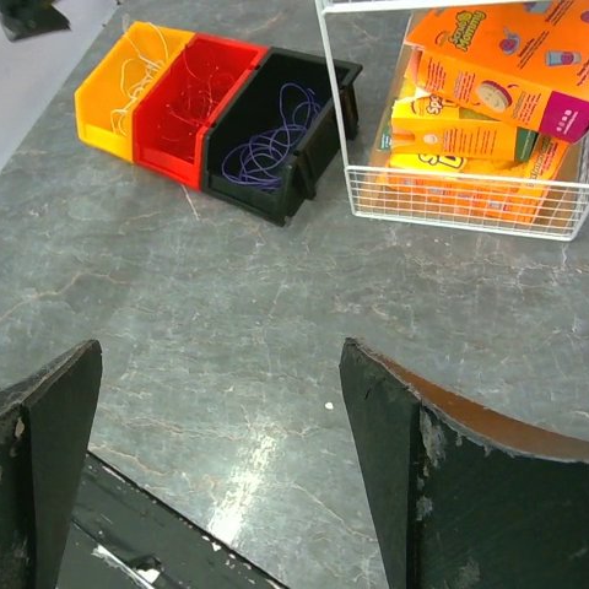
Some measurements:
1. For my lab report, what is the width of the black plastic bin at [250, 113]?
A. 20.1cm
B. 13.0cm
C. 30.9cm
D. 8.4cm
B.
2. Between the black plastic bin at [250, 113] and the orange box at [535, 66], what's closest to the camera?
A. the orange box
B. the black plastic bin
A.
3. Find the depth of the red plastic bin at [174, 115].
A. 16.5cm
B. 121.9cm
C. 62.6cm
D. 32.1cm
C.
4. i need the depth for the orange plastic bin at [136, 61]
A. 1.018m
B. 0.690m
B.
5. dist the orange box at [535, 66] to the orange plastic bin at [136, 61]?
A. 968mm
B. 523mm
B.
